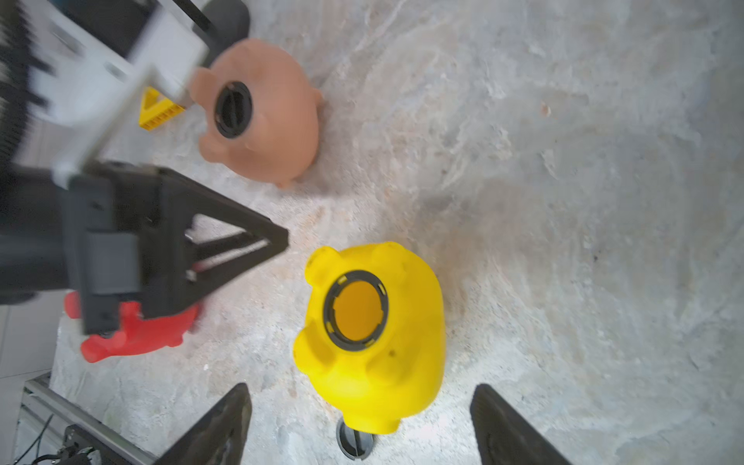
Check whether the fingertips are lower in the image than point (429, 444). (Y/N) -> N.
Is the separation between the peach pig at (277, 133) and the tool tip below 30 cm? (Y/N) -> Y.
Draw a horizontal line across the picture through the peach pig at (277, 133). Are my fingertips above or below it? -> Below.
